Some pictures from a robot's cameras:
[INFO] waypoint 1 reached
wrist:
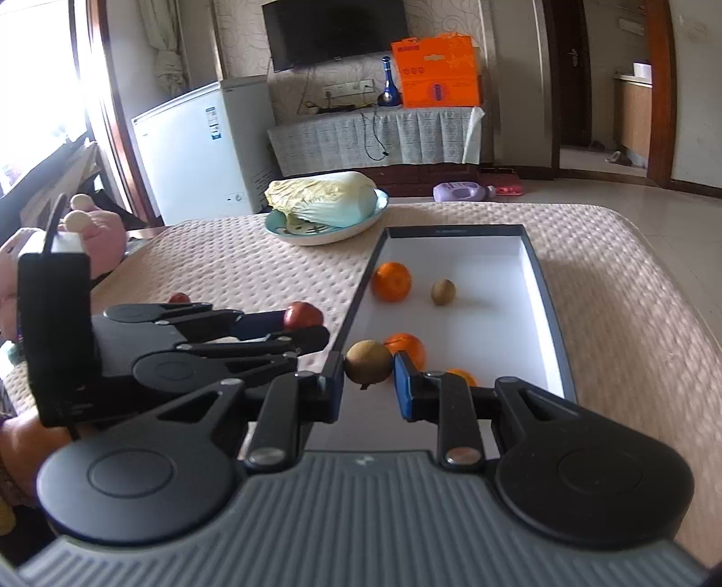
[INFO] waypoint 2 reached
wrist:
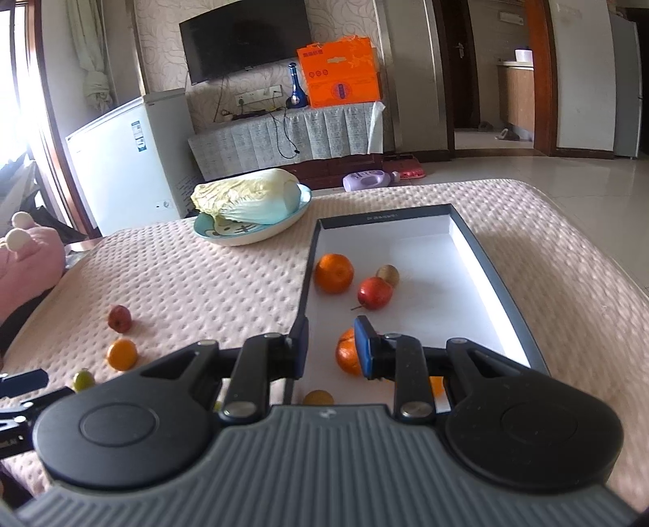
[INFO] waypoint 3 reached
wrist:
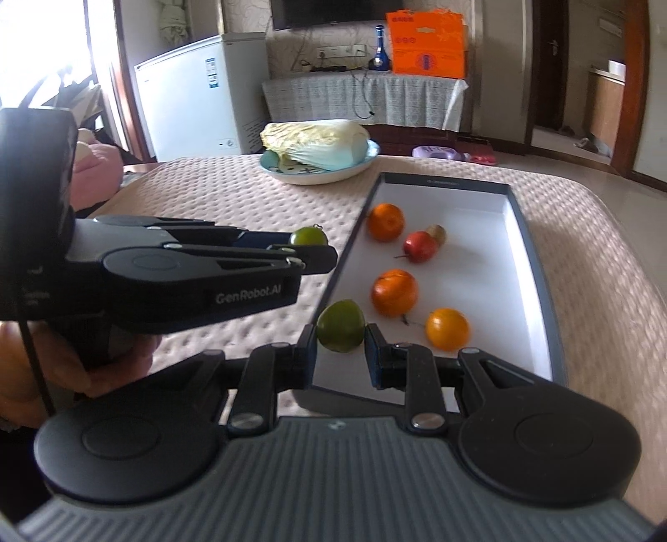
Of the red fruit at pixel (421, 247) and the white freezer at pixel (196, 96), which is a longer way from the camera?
The white freezer
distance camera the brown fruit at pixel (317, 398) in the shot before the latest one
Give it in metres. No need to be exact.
0.2 metres
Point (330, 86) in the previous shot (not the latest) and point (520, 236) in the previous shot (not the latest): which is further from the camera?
Point (330, 86) in the previous shot (not the latest)
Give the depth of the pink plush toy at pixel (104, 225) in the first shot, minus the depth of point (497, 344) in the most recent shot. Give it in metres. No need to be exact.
0.3 metres
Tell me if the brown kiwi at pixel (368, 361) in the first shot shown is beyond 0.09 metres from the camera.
Yep
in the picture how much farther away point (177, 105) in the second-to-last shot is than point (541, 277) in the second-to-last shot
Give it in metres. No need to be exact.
1.4 metres
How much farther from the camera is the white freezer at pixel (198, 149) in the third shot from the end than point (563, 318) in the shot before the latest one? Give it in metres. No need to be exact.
1.5 metres
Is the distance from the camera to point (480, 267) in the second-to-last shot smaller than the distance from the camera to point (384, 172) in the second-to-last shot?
Yep
